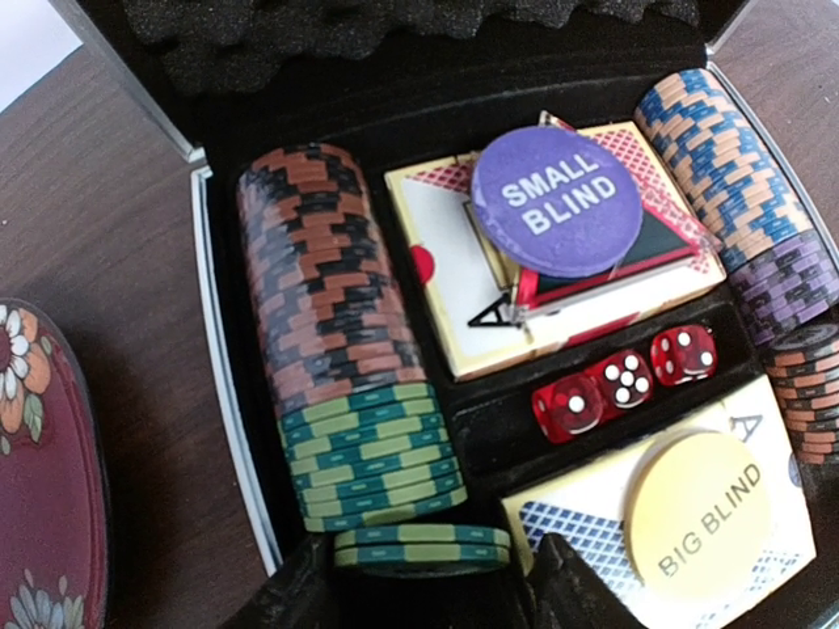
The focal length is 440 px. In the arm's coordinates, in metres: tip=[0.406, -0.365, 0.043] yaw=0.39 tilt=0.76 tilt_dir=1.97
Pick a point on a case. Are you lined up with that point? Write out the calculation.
Case: pixel (424, 98)
Where the gripper would land if it went straight down: (435, 555)
Gap right in the image: about -0.004 m
Gap up in the image: about 0.122 m
Image right, in the arm's axes = (cos(yaw), sin(yaw)) = (cos(0.39), sin(0.39)) = (0.925, 0.380)
Image up, in the arm's axes = (-sin(yaw), cos(yaw)) = (-0.380, 0.925)
Move = gap right * image right + gap up * image up = -0.004 * (0.925, 0.380) + 0.122 * (-0.380, 0.925) = (-0.050, 0.111) m
Goal = tip + move = (0.406, -0.365) + (-0.050, 0.111) = (0.356, -0.254) m
Length of the move = sqrt((-0.050)^2 + 0.111^2) = 0.122 m
Lined up (within 0.02 m)? 0.122 >= 0.02, so no
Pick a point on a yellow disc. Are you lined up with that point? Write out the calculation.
Yellow disc: pixel (698, 527)
Where the gripper would land if it went straight down: (435, 555)
Gap right in the image: about 0.068 m
Gap up in the image: about 0.001 m
Image right, in the arm's axes = (cos(yaw), sin(yaw)) = (cos(0.39), sin(0.39)) = (0.925, 0.380)
Image up, in the arm's axes = (-sin(yaw), cos(yaw)) = (-0.380, 0.925)
Move = gap right * image right + gap up * image up = 0.068 * (0.925, 0.380) + 0.001 * (-0.380, 0.925) = (0.063, 0.027) m
Goal = tip + move = (0.406, -0.365) + (0.063, 0.027) = (0.469, -0.338) m
Length of the move = sqrt(0.063^2 + 0.027^2) = 0.069 m
Lined up (within 0.02 m)? 0.069 >= 0.02, so no
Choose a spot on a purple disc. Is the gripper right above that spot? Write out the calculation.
Purple disc: pixel (555, 199)
Where the gripper would land if it went straight down: (435, 555)
Gap right in the image: about 0.030 m
Gap up in the image: about 0.086 m
Image right, in the arm's axes = (cos(yaw), sin(yaw)) = (cos(0.39), sin(0.39)) = (0.925, 0.380)
Image up, in the arm's axes = (-sin(yaw), cos(yaw)) = (-0.380, 0.925)
Move = gap right * image right + gap up * image up = 0.030 * (0.925, 0.380) + 0.086 * (-0.380, 0.925) = (-0.005, 0.091) m
Goal = tip + move = (0.406, -0.365) + (-0.005, 0.091) = (0.401, -0.274) m
Length of the move = sqrt((-0.005)^2 + 0.091^2) = 0.091 m
Lined up (within 0.02 m)? 0.091 >= 0.02, so no
